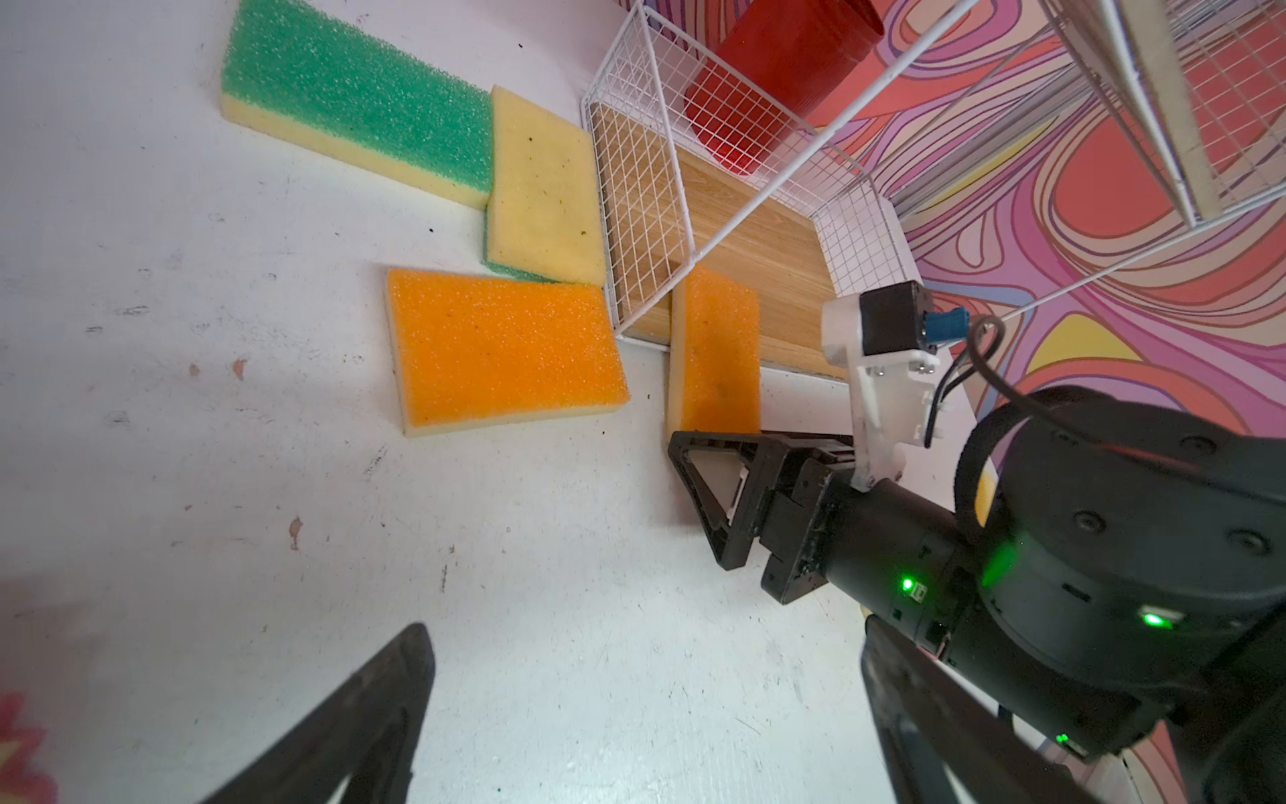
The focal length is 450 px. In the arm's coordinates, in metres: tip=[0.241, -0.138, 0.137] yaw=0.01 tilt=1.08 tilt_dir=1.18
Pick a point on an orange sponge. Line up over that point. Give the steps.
Orange sponge: pixel (712, 403)
Where the gripper would land: (459, 652)
Gap right in the picture ≈ 0.129 m
Gap up in the picture ≈ 0.133 m
Picture right, in the arm's axes = (cos(yaw), sin(yaw)) = (cos(0.01), sin(0.01)) = (1.000, 0.010)
Picture up, in the arm's axes = (-sin(yaw), cos(yaw)) = (-0.010, 1.000)
Move = gap right × picture right + gap up × picture up = 0.129 × (1.000, 0.010) + 0.133 × (-0.010, 1.000) = (0.128, 0.134) m
Goal = tip + move = (0.241, -0.138) + (0.128, 0.134) = (0.369, -0.004) m
Length of the move = √(0.128² + 0.134²) = 0.185 m
Lined up before the move (within 0.02 m)? 0.185 ≥ 0.02, so no
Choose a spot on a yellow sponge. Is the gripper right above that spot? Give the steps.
Yellow sponge: pixel (542, 210)
Where the gripper would land: (459, 652)
Gap right in the picture ≈ 0.002 m
Gap up in the picture ≈ 0.216 m
Picture right, in the arm's axes = (cos(yaw), sin(yaw)) = (cos(0.01), sin(0.01)) = (1.000, 0.010)
Picture up, in the arm's axes = (-sin(yaw), cos(yaw)) = (-0.010, 1.000)
Move = gap right × picture right + gap up × picture up = 0.002 × (1.000, 0.010) + 0.216 × (-0.010, 1.000) = (0.000, 0.216) m
Goal = tip + move = (0.241, -0.138) + (0.000, 0.216) = (0.241, 0.078) m
Length of the move = √(0.000² + 0.216²) = 0.216 m
Lined up (within 0.02 m)? 0.216 ≥ 0.02, so no
